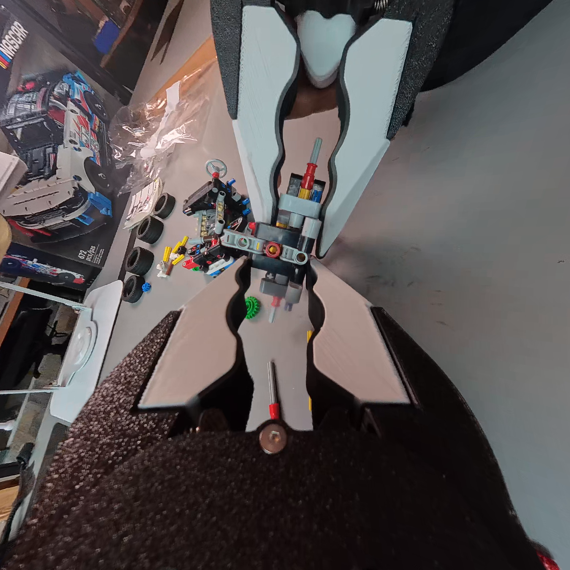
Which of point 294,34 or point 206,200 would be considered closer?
point 294,34

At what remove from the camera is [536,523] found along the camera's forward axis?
0.101 m

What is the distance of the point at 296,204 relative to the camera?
0.404ft

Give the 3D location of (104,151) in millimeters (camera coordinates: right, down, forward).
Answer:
(-389, -287, 515)

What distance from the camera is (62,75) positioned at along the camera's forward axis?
1.519ft

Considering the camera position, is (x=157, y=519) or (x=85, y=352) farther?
(x=85, y=352)

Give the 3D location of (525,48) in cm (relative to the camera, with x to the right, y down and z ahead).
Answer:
(16.1, -15.9, 16.0)

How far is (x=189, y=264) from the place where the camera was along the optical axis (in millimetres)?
268

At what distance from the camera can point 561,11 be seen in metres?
0.154

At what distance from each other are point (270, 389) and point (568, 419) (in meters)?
0.159

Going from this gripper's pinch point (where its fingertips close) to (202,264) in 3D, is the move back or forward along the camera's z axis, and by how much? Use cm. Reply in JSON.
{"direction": "forward", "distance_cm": 10.2}

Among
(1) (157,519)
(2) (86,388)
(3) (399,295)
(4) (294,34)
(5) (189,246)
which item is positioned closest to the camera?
(1) (157,519)

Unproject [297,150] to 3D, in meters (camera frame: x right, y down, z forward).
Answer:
(0.014, -0.149, 0.264)

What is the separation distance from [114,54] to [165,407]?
10.786ft

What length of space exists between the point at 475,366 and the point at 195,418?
140mm

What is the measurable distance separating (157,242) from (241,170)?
190mm

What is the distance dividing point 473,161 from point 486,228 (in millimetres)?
51

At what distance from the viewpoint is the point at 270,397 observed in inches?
7.49

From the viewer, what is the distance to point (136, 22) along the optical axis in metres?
2.238

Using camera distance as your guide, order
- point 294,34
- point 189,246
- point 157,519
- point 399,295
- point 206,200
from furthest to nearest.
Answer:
point 189,246, point 206,200, point 399,295, point 294,34, point 157,519

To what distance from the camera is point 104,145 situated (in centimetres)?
51.7

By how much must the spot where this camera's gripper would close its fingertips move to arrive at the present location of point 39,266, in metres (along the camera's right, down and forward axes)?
(-0.455, -0.020, 0.291)

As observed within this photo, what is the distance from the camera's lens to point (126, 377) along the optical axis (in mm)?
68

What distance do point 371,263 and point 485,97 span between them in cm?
13.7

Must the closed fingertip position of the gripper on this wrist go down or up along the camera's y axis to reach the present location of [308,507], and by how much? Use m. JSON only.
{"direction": "down", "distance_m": 0.054}

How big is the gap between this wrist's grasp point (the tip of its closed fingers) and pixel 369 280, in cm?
6.6

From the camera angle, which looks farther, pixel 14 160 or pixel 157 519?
pixel 14 160
